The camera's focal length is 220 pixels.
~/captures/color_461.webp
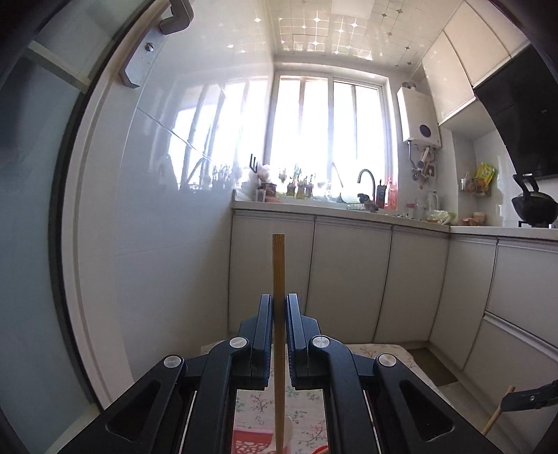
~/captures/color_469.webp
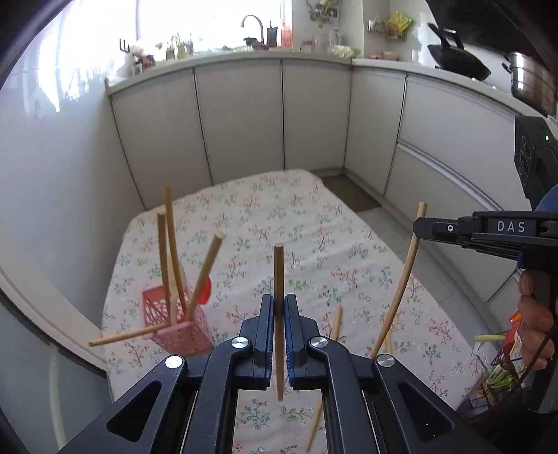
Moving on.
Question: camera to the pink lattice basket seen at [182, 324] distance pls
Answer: 22.0 centimetres

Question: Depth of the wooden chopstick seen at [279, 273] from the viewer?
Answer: 11.8 centimetres

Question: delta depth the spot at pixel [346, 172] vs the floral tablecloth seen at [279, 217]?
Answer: 78.0 centimetres

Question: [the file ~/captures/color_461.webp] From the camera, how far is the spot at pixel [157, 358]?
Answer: 45.3 centimetres

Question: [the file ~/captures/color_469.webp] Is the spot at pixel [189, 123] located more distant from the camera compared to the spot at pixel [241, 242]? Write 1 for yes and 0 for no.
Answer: 1

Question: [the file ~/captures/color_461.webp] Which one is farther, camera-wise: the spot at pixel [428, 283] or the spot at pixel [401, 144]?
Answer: the spot at pixel [401, 144]

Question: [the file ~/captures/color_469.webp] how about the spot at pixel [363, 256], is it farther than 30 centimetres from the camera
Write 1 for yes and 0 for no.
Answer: 1

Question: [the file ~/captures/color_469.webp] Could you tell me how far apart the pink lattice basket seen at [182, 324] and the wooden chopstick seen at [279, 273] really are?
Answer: 17.1 centimetres

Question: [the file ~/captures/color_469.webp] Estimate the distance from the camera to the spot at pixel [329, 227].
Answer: 48.8 centimetres

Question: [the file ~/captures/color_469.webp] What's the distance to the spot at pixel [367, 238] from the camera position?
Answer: 45.8 centimetres

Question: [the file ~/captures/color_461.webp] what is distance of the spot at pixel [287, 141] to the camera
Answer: 166.3 centimetres

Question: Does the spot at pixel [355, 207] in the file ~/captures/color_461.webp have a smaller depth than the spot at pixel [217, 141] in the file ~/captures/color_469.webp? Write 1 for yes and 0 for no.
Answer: 0

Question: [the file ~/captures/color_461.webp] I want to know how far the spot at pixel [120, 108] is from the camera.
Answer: 15.4 centimetres

